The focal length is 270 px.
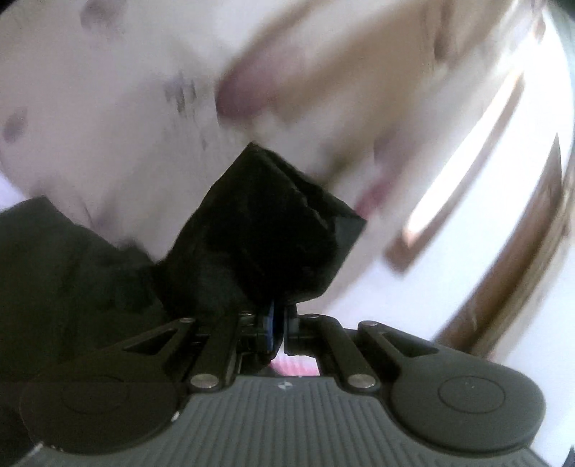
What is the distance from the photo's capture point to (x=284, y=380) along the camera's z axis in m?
0.061

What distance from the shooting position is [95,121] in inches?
11.14

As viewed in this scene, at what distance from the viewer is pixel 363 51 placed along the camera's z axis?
0.311m

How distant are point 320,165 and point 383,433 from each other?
0.395 m

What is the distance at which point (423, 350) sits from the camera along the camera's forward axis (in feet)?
0.235

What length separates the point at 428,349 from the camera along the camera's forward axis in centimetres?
7.1

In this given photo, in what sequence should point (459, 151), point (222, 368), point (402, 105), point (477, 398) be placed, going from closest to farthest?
point (477, 398), point (222, 368), point (402, 105), point (459, 151)

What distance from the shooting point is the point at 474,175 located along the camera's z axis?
566 mm

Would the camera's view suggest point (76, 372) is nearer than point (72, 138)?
Yes

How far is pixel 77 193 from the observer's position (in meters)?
0.317

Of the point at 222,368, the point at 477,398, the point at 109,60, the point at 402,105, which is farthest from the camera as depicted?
the point at 402,105

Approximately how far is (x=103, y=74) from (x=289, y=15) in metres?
0.263

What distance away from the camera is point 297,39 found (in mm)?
254

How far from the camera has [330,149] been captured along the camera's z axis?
386mm

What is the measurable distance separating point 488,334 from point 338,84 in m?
1.438

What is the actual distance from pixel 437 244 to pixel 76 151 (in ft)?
2.634

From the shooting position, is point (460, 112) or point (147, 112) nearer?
point (147, 112)

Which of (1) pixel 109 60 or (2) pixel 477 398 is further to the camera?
(1) pixel 109 60

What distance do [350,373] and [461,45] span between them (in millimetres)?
677

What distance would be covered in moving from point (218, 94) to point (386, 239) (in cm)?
41.3

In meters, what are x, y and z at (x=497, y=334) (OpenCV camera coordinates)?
(1.117, 0.488, 1.007)

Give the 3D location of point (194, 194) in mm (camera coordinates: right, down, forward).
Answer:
(-124, -65, 356)

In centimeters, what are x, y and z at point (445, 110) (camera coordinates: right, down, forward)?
(28.2, -22.9, 36.7)
